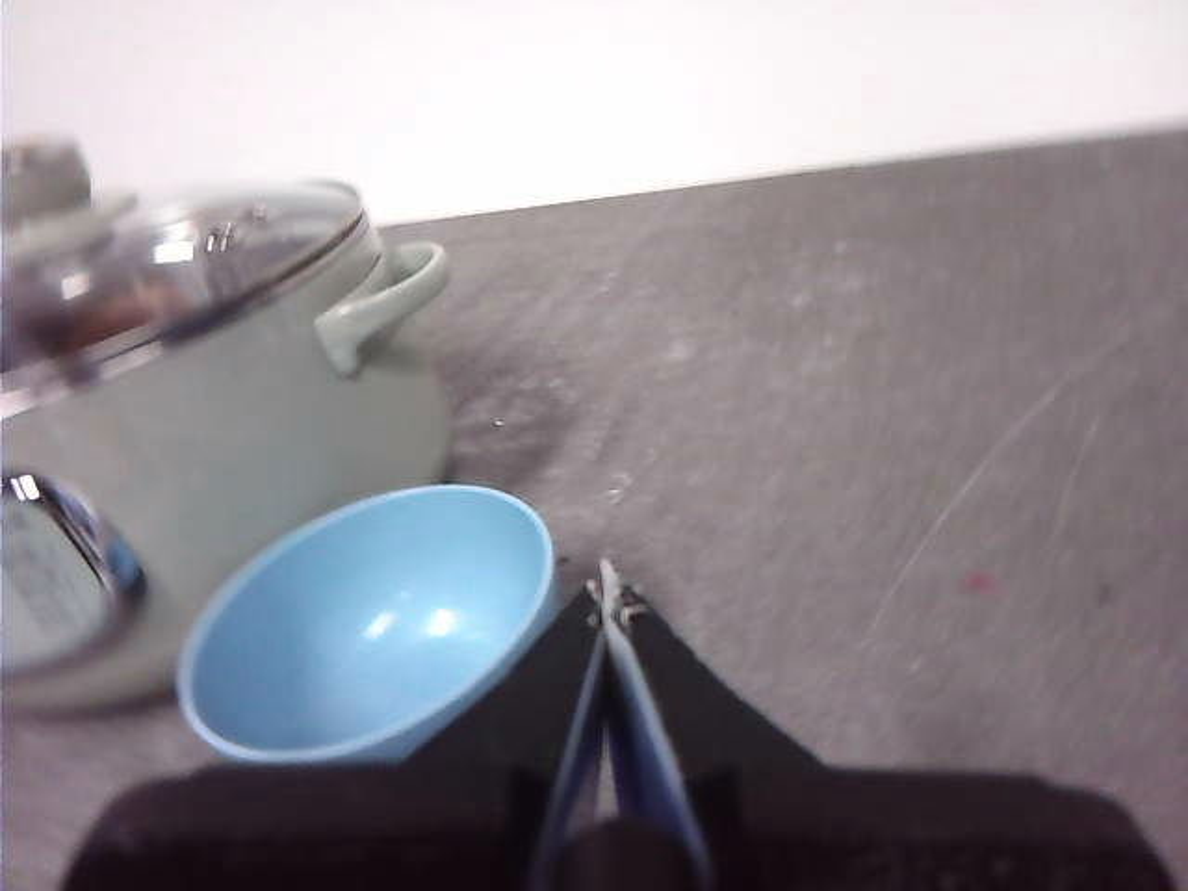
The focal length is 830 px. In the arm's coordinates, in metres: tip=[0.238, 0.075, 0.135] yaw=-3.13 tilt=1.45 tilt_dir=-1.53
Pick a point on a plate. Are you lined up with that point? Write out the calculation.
Plate: pixel (374, 622)
Where the gripper would land, going straight down: below the picture
Error right in the picture ≈ -0.112 m
Error up in the picture ≈ 0.139 m
Picture right, in the arm's axes = (cos(yaw), sin(yaw)) = (cos(-3.13), sin(-3.13)) = (-1.000, -0.012)
Picture up, in the arm's axes = (-sin(yaw), cos(yaw)) = (0.012, -1.000)
Move = error right · picture right + error up · picture up = -0.112 · (-1.000, -0.012) + 0.139 · (0.012, -1.000) = (0.114, -0.138) m
New position = tip + move = (0.238, 0.075) + (0.114, -0.138) = (0.352, -0.063) m
Distance to move = √(0.114² + (-0.138)²) = 0.179 m
Lined up (within 0.02 m)? 0.179 ≥ 0.02, so no
